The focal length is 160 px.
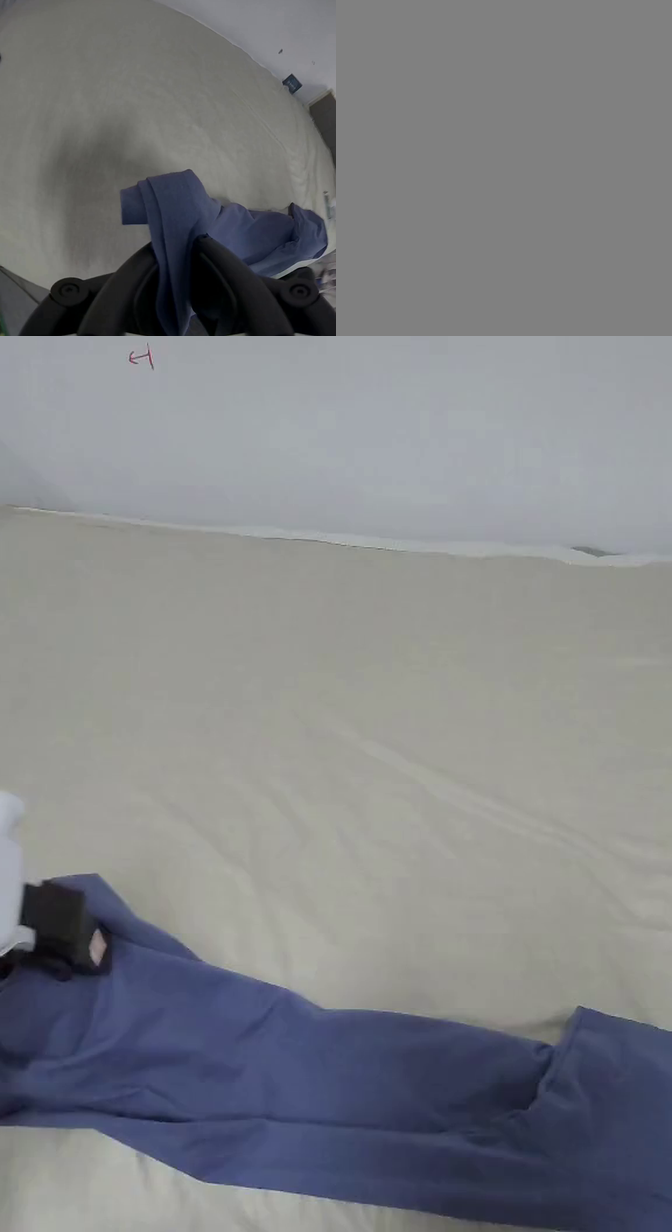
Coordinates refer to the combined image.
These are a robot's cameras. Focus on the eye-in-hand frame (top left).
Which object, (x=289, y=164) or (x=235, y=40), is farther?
(x=235, y=40)

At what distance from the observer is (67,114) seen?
0.721ft

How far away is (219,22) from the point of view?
0.667 metres

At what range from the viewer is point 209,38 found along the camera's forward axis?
0.567 meters

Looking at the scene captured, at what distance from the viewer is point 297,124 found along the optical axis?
1.989 feet

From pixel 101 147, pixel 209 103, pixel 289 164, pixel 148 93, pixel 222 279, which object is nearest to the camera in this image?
pixel 222 279

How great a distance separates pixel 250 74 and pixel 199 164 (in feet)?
1.925

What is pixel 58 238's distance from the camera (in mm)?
171

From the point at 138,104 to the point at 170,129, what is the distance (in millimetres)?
77

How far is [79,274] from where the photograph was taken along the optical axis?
0.168 metres

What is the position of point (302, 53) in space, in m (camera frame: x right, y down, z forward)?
(0.951, -0.828, 0.636)

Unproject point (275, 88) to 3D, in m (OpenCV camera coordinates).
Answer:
(0.597, -0.449, 0.671)

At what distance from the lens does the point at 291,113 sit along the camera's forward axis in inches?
24.79

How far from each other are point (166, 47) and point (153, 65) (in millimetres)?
120

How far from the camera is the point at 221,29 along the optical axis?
2.313 ft

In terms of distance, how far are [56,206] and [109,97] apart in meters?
0.199
